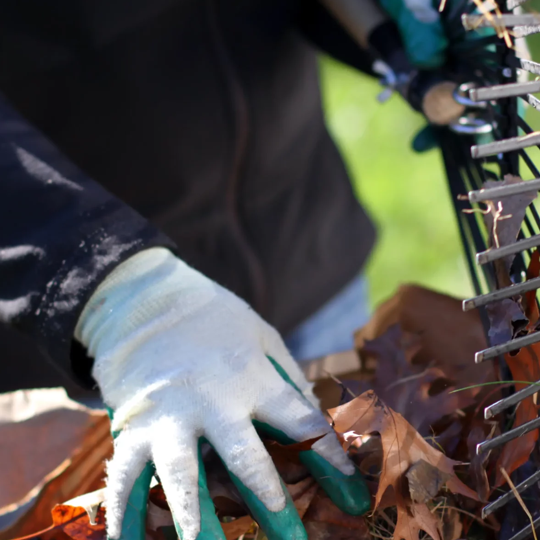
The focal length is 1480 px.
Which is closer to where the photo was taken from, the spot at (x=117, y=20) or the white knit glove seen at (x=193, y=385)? white knit glove seen at (x=193, y=385)
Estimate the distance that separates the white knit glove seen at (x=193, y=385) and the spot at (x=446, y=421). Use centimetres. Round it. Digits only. 14
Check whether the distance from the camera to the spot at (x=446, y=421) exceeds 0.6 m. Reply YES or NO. YES.
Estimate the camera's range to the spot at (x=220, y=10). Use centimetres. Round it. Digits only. 101
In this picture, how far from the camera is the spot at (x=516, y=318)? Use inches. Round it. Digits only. 28
